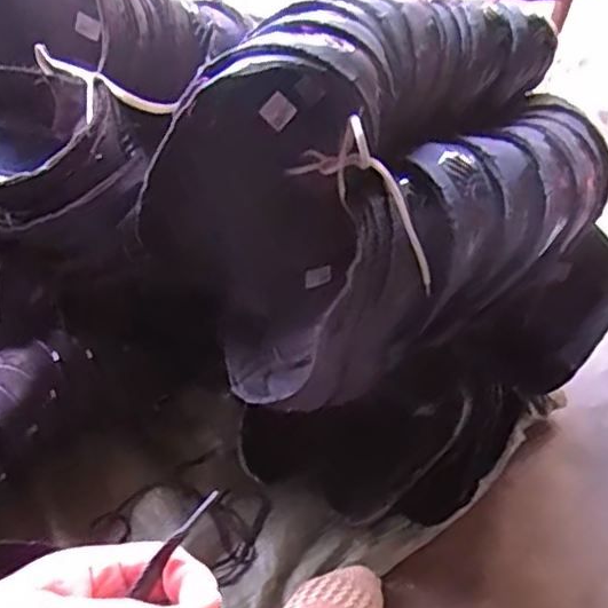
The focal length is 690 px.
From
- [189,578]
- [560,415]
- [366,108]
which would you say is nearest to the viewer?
[189,578]

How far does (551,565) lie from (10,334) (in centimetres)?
68.5

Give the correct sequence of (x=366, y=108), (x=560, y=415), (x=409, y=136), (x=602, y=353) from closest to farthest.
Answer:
(x=366, y=108)
(x=409, y=136)
(x=560, y=415)
(x=602, y=353)

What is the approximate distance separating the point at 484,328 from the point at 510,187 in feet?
0.580

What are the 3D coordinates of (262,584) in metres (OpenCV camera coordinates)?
(-0.046, 0.310, 0.758)

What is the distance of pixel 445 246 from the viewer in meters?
0.635

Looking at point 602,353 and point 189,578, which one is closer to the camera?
point 189,578

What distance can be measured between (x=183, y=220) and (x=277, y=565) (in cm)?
39.8

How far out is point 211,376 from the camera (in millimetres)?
880

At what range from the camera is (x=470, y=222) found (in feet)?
2.048

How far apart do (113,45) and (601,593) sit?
2.594ft

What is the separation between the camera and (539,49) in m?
0.735

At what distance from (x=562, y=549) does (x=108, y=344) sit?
58.7 centimetres

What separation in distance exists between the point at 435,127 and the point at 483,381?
27.4 centimetres

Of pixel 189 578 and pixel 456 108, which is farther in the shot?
pixel 456 108

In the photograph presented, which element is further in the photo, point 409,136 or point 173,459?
point 173,459

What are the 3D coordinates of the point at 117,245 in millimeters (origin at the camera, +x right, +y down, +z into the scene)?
(-183, -57, 671)

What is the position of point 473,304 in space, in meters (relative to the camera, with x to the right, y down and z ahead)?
(0.159, 0.000, 0.666)

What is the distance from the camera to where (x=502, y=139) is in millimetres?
675

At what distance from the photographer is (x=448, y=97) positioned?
2.281 feet

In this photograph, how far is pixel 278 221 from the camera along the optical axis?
0.728m

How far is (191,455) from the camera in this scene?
0.877 meters

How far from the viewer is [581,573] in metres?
0.819
